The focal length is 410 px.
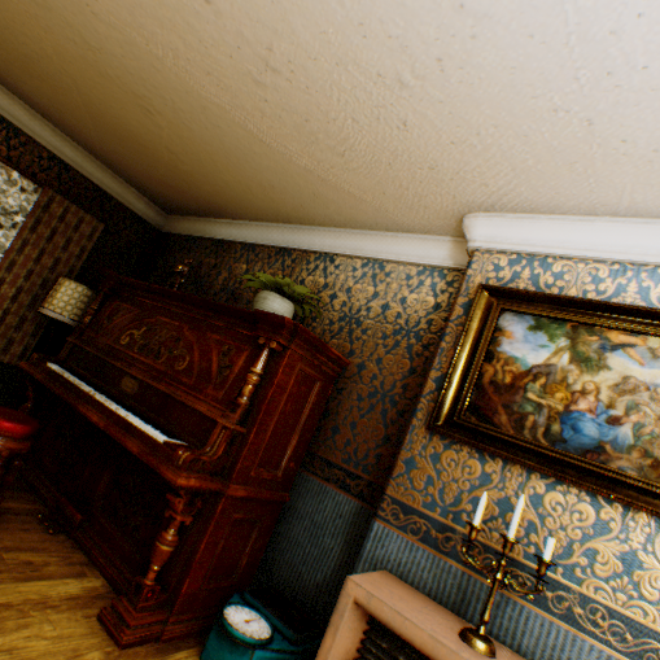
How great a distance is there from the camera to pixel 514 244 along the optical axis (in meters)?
2.76

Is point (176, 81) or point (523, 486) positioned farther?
point (176, 81)

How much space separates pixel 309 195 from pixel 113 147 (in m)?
2.26

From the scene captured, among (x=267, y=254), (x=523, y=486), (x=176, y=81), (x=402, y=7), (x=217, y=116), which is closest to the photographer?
(x=402, y=7)

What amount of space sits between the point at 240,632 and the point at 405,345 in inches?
83.7

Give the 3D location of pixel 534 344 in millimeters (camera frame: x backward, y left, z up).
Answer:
(-2482, -1176, -83)

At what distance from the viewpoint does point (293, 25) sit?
6.68 feet

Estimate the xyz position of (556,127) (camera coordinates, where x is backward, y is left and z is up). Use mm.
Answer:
(-2046, -1068, 959)

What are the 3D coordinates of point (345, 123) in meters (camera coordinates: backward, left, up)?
(-2.55, -0.09, 1.26)

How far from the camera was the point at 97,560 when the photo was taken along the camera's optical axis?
275 centimetres

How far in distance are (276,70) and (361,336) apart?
1974mm

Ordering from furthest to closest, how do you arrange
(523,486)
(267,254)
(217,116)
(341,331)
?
1. (267,254)
2. (341,331)
3. (217,116)
4. (523,486)

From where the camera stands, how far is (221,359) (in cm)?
295

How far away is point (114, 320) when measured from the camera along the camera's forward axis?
3.81 metres

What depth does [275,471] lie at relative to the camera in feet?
9.65

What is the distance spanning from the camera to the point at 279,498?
9.70ft

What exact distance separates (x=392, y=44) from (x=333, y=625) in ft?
8.82

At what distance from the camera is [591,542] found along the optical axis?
204 cm

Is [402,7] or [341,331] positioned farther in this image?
[341,331]

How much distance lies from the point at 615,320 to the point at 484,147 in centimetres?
117

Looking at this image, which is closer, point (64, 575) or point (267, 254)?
point (64, 575)

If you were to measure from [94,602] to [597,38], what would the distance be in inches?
146

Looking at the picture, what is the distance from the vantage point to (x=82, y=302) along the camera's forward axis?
422 centimetres
